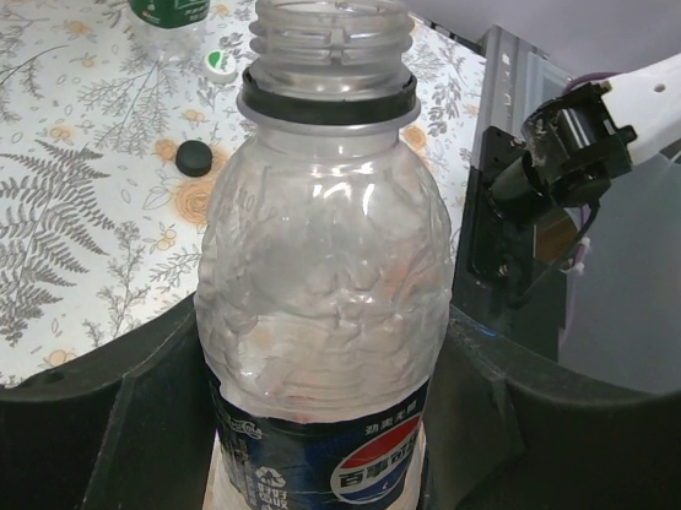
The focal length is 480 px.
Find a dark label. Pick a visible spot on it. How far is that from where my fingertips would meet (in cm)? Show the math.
Where the fingertips would meet: at (319, 292), depth: about 14.9 cm
Dark label: at (313, 473), depth: about 9.7 cm
Ahead = object depth - fingertip depth = 9.7 - 14.9 = -5.2 cm
Right of the fingertips: about -0.1 cm
Down from the fingertips: about 3.1 cm
Straight-line distance = sqrt(ahead^2 + right^2 + down^2) = sqrt((-5.2)^2 + (-0.1)^2 + 3.1^2) = 6.1 cm
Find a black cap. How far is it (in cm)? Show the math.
Pixel: (193, 156)
Opposite edges: (193, 140), (193, 177)
Span in the image = 177 - 140 = 37 px
Real span: about 3.2 cm
Distance = focal length * real span / span in the image = 480 * 3.2 / 37 = 41.5 cm
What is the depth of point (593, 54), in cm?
65.5
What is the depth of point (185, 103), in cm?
43.0
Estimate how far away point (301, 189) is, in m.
0.083
